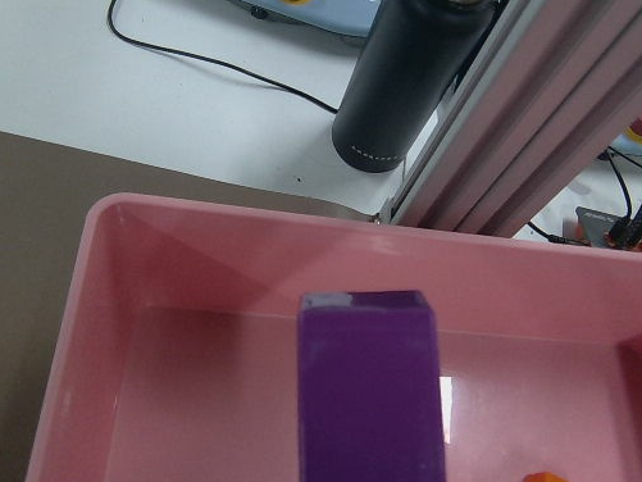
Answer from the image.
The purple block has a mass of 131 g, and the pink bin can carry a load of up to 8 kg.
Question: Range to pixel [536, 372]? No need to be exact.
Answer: 346 mm.

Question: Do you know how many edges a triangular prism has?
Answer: Nine edges

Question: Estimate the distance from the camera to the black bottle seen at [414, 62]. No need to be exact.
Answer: 397 mm.

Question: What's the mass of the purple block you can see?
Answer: The purple block has a mass of 131 g.

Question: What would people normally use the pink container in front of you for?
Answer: Holding or storing things

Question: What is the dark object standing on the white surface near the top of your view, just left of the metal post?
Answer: It's a black bottle.

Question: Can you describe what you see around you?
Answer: I'm looking into a pink plastic bin, with a purple block in front of me and a bit of something orange at the bottom edge of my view. Behind the bin there's a white surface with a black bottle and a thin black cable on it. A grooved metal post rises on the right, with some more cables beyond it.

